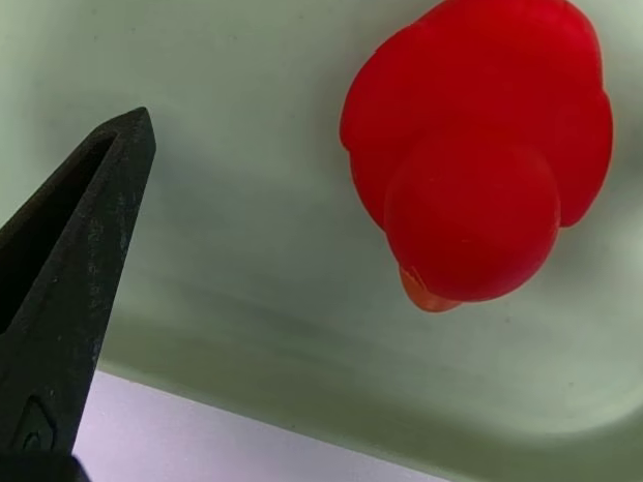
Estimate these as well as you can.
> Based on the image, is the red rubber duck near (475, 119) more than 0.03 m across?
yes
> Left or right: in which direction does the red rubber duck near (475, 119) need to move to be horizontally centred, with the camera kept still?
left
